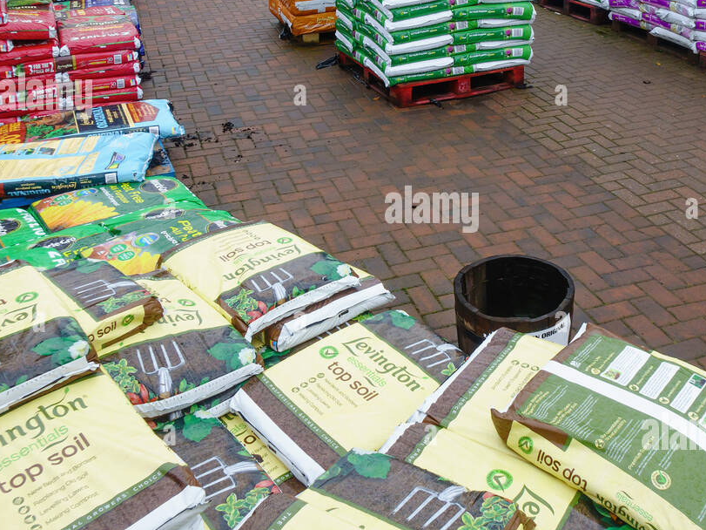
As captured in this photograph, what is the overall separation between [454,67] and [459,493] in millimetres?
6602

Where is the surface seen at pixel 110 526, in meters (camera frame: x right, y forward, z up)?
(-0.70, 2.47, -0.76)

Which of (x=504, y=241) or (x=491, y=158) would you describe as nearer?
(x=504, y=241)

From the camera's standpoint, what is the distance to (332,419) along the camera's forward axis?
304 centimetres

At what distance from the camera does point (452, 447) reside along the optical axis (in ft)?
8.91

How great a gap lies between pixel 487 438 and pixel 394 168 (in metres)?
4.46

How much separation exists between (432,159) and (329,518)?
512cm

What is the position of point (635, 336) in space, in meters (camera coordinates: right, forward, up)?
(1.63, 4.56, -0.41)

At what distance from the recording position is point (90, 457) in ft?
8.82

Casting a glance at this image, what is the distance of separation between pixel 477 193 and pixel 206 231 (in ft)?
8.80

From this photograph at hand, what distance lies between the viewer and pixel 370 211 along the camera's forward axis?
20.4 ft

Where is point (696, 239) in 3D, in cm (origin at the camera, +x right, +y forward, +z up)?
(242, 551, 18)

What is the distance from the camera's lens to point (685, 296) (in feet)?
16.1

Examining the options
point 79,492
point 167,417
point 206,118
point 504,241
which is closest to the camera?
point 79,492

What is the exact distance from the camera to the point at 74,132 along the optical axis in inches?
257

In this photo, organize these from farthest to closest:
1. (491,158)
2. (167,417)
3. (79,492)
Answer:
(491,158), (167,417), (79,492)

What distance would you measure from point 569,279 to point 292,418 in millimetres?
1437

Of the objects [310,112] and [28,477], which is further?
[310,112]

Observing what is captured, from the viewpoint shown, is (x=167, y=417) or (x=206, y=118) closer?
(x=167, y=417)

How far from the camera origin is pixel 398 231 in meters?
5.89

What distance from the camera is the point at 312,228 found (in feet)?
19.6

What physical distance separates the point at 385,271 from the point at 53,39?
421 centimetres

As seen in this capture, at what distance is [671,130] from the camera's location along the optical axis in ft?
24.3
